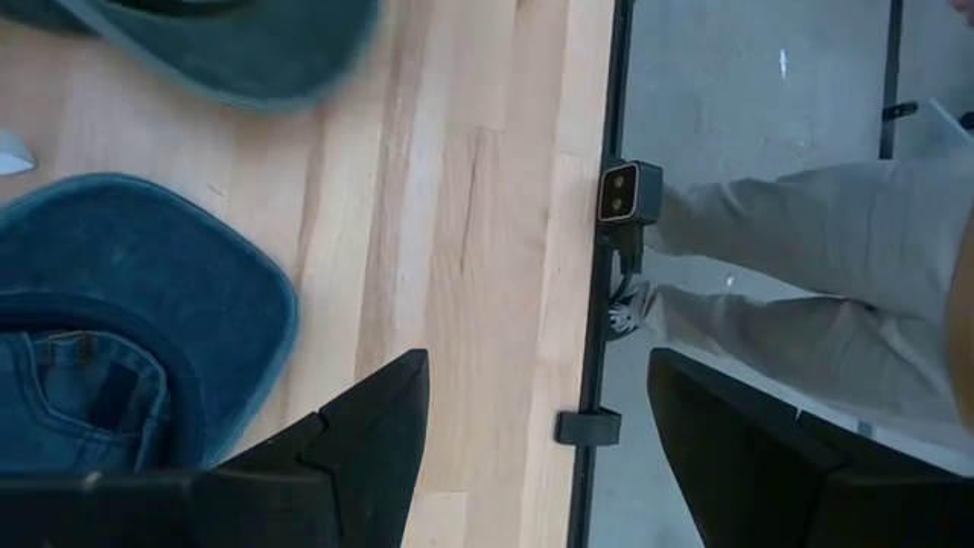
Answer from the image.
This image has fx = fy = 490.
**Question:** How far should the end effector advance along its axis to be level with the blue denim cap at [127, 268]?
A. 2 in
B. 3 in
C. 7 in
D. 15 in
**Answer:** C

**Question:** Robot, how far forward along the gripper's axis is the hat at [262, 54] from your fingertips?
A. 42 in
B. 87 in
C. 10 in
D. 20 in
**Answer:** C

**Question:** What's the forward offset of the cloth at [82, 381] from the fingertips along the tool axis?
A. 3 in
B. 12 in
C. 26 in
D. 6 in
**Answer:** D

**Question:** Please tell me if, in the camera image, the end effector must shift up or down to be aimed at the hat at [262, 54].
A. down
B. up
**Answer:** B

**Question:** sideways move needed to align with the blue denim cap at [127, 268]?
A. right 9 in
B. left 9 in
**Answer:** B

**Question:** How far to the left or right of where the gripper is pointing is the cloth at [82, 381]?
A. left 10 in
B. right 10 in
**Answer:** A

